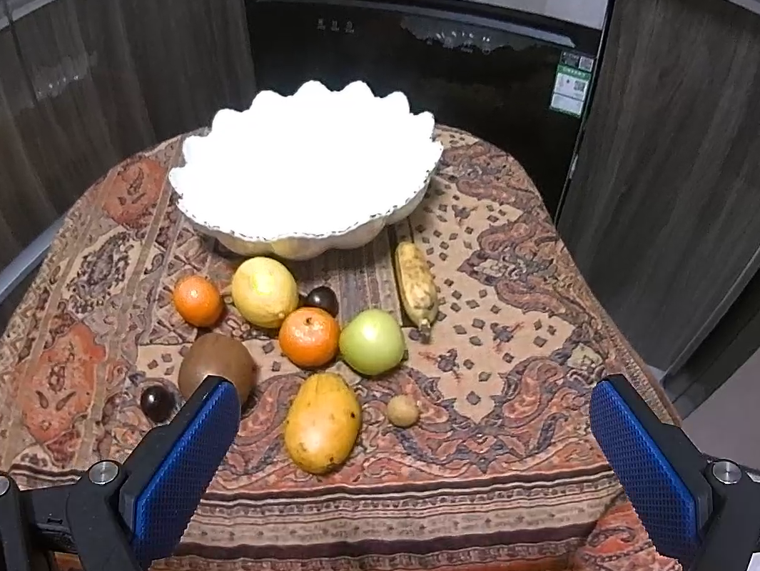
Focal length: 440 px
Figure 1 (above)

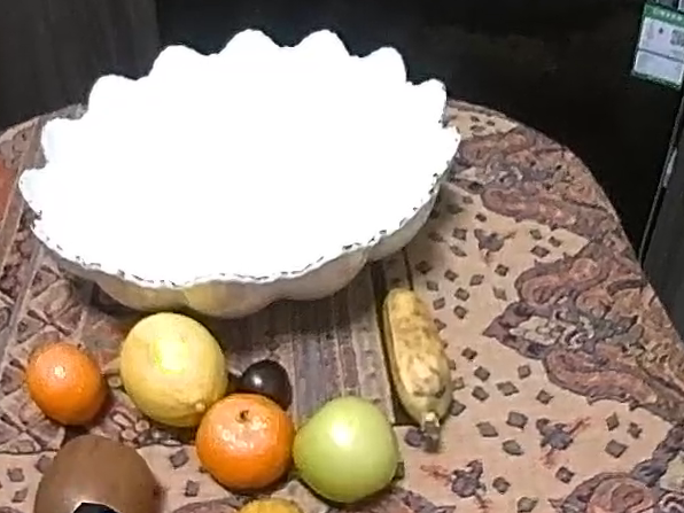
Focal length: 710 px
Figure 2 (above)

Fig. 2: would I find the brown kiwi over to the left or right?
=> left
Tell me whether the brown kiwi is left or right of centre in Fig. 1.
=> left
